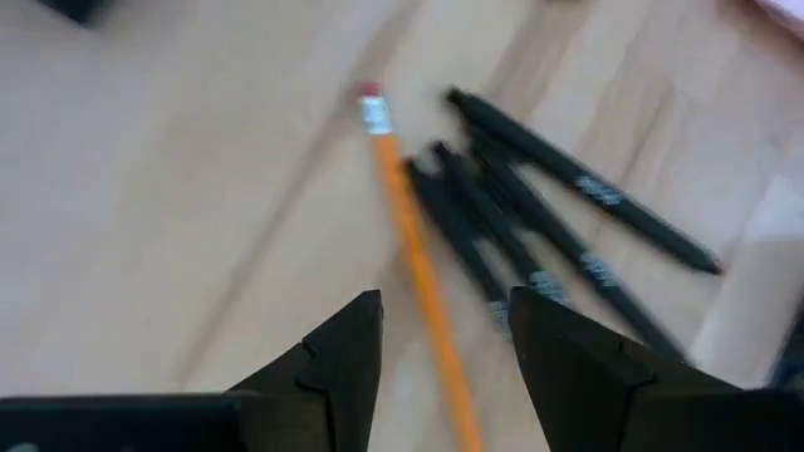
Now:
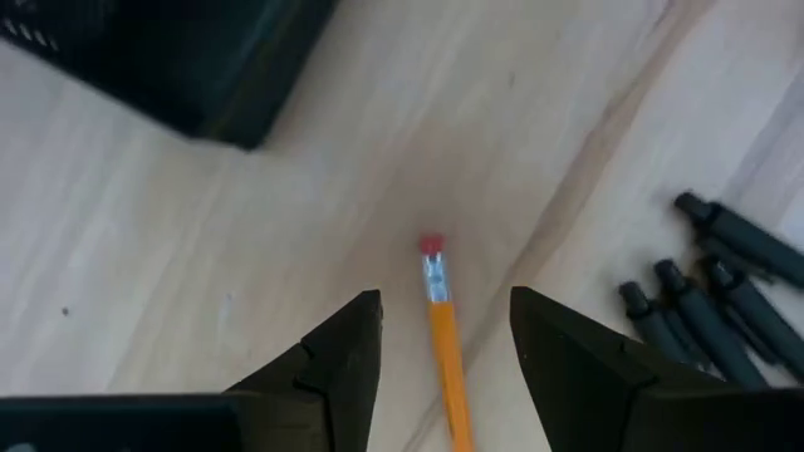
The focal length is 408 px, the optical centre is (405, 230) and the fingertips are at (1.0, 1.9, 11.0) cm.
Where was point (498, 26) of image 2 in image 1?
out of view
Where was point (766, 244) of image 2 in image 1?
[515, 128]
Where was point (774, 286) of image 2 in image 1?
[529, 168]
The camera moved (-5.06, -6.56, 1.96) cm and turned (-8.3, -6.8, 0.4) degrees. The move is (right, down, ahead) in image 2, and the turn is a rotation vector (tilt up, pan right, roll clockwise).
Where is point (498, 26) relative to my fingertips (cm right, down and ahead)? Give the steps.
Match in image 1: out of view, so can't triangulate
Estimated depth ≈ 11.5 cm
Right of the camera = (x − centre x) × depth ÷ focal length = (498 − 405) × 11.5 ÷ 408 = 2.6 cm
Down from the camera = (y − centre y) × depth ÷ focal length = (26 − 230) × 11.5 ÷ 408 = -5.8 cm
From the fingertips = (right, down, depth) − fingertips = (2.6, -5.8, 11.5) − (1.0, 1.9, 11.0) = (1.6, -7.7, 0.5) cm
Between the fingers? no
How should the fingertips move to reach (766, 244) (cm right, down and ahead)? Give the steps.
Match in image 1: (515, 128)
Lens distortion: small
Without the rotation = (515, 128) rotated by (8.3, 6.8, -0.4) degrees = (575, 55)
Shift in x = 575 − 766 = -191 px
Pixels from centre = 575 − 405 = 170 px
Depth = (focal length × move right − pixels from centre × move ahead) ÷ shift = (408 × (-5.06) − 170 × 1.96) ÷ (-191) = (-2064.48 − 333.2) ÷ (-191) = -2397.68 ÷ (-191) = 12.6 cm
Right of the camera = (x − centre x) × depth ÷ focal length = (766 − 405) × 12.6 ÷ 408 = 11.1 cm
Down from the camera = (y − centre y) × depth ÷ focal length = (244 − 230) × 12.6 ÷ 408 = 0.4 cm
From the fingertips = (right, down, depth) − fingertips = (11.1, 0.4, 12.6) − (1.0, 1.9, 11.0) = (10.1, -1.5, 1.6) cm
Between the fingers? no
